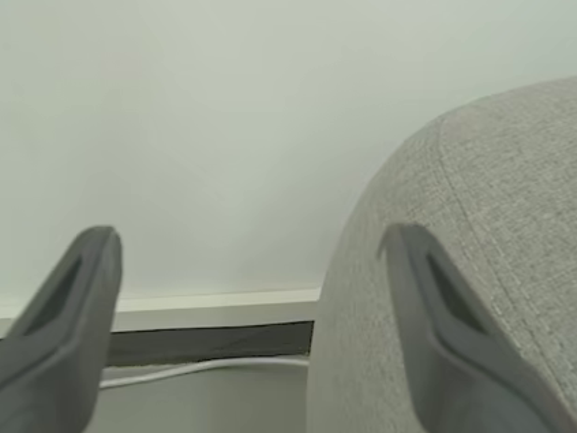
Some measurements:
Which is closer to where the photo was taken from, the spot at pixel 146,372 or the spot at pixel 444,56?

Pretty sure it's the spot at pixel 444,56.

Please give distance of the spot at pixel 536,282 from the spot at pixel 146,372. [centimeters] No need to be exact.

About 39 cm.

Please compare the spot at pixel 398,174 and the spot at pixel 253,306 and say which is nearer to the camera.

The spot at pixel 398,174 is closest.

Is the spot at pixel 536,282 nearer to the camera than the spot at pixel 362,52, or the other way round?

The spot at pixel 536,282 is closer to the camera.

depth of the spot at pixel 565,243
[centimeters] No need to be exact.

The camera is 19 cm from the spot at pixel 565,243.

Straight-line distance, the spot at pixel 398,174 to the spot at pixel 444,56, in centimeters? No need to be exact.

Straight line: 18 cm.

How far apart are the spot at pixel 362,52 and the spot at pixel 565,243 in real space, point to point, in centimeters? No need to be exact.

Close to 25 cm.

